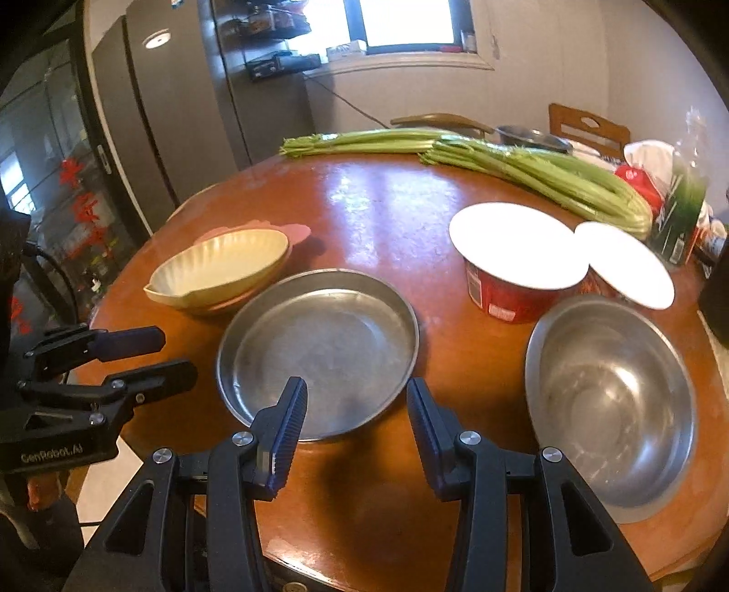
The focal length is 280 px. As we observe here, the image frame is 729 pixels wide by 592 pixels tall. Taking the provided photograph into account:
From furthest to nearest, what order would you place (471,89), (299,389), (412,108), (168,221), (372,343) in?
(412,108), (471,89), (168,221), (372,343), (299,389)

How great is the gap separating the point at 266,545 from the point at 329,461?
6.5cm

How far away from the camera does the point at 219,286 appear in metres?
0.189

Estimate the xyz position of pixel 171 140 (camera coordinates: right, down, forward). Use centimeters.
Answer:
(-77.6, -70.9, 80.6)

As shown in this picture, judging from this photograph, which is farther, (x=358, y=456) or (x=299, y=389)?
(x=358, y=456)

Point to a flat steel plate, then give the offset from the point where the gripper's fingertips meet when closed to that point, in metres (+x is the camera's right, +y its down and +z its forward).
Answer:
(319, 346), offset (-0.029, -0.012, 0.066)

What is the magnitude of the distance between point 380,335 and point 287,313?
77mm

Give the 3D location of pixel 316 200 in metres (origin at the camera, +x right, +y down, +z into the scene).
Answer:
(-0.062, -0.161, 0.383)

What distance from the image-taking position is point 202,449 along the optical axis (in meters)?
0.151

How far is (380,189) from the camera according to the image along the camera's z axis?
0.381 metres

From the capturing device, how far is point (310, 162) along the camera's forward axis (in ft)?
1.767

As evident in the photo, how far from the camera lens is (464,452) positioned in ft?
0.237

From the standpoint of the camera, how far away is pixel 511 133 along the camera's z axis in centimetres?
43.5

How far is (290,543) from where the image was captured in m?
0.110

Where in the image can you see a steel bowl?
(611,401)

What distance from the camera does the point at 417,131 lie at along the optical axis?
473mm

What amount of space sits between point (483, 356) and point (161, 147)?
4.529ft

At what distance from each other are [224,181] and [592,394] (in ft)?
2.471

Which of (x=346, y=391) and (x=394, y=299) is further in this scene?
(x=394, y=299)
